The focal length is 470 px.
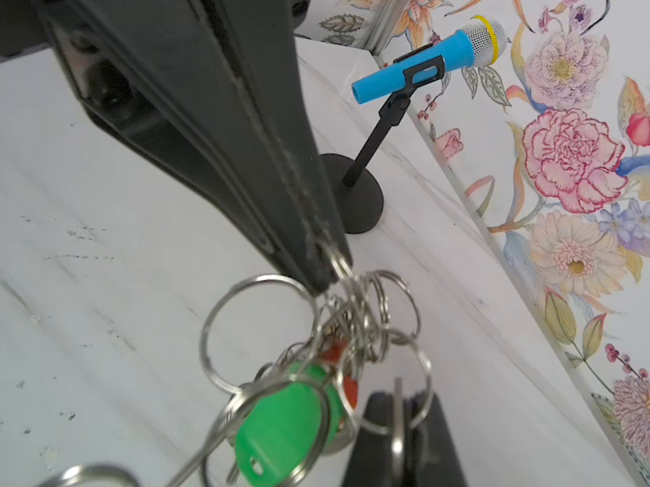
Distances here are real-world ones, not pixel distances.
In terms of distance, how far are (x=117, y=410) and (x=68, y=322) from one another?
75mm

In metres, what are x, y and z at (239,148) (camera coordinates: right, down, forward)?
(-0.016, -0.018, 0.091)

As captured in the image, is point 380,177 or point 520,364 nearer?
point 520,364

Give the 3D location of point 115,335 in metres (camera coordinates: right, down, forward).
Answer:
(-0.160, 0.062, 0.416)

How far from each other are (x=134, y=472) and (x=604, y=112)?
602mm

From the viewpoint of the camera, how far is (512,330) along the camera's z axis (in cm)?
58.9

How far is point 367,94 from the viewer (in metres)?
0.453

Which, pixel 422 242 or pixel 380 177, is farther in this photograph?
pixel 380 177

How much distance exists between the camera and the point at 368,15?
2.818ft

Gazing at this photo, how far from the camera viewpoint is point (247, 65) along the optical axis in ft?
0.294

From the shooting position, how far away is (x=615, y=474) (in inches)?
20.69

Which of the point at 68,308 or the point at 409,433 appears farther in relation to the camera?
the point at 68,308

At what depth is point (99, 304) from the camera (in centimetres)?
42.5

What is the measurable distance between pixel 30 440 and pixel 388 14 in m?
0.782

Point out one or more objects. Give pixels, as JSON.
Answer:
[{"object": "keys", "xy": [282, 428]}, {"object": "orange-red tag", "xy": [348, 381]}]

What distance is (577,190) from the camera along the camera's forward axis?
0.593 m

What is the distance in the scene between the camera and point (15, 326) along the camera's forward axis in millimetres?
395

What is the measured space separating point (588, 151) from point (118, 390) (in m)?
0.575
